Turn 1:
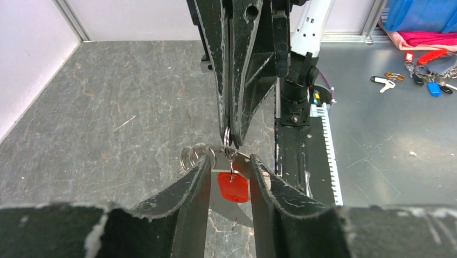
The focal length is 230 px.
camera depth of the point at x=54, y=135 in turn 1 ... 599 mm.
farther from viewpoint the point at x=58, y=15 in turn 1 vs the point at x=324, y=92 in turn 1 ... The point at x=58, y=15 in turn 1.
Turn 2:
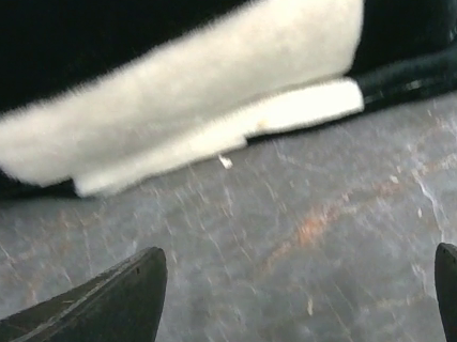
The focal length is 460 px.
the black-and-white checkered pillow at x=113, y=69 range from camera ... 165 mm.
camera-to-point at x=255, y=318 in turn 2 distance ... 191 mm.
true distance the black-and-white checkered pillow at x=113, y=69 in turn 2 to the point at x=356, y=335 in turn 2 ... 137 mm.
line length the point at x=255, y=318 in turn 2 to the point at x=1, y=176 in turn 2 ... 110 mm.
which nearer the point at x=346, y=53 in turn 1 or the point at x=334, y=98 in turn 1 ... The point at x=334, y=98 in turn 1.
